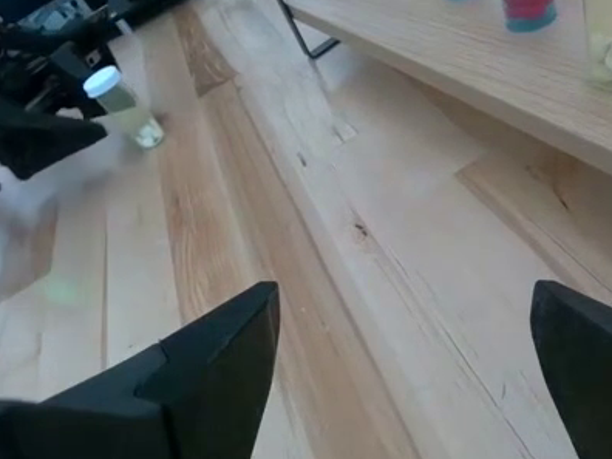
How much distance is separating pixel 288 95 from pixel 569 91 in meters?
0.227

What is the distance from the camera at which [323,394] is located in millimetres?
202

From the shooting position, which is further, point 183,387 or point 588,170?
point 588,170

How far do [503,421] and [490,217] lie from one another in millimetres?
90

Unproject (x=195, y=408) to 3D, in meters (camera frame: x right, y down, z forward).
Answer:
(-0.014, 0.023, 0.068)

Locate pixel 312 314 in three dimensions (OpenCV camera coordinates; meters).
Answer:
(0.004, 0.038, 0.230)

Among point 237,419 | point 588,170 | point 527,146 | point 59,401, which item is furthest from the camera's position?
point 527,146

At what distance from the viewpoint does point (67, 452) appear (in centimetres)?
4.5

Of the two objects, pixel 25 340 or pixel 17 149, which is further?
pixel 17 149

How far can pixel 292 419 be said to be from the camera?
20.1 cm

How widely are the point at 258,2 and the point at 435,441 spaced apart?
480mm

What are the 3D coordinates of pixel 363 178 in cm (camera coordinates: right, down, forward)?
(3.2, -2.8, 27.4)

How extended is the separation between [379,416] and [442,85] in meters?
0.150

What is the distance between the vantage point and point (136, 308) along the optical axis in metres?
0.289

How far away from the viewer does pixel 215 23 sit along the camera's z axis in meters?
0.538

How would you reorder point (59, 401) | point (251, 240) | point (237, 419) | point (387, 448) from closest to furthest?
1. point (59, 401)
2. point (237, 419)
3. point (387, 448)
4. point (251, 240)

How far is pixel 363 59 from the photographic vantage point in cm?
35.7

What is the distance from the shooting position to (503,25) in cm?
22.7

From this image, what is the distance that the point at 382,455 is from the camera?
17.6 centimetres

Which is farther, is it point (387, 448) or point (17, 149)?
point (17, 149)

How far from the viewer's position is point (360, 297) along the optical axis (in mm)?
223

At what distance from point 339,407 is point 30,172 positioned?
1.051 feet

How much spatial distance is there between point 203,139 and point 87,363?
0.177m
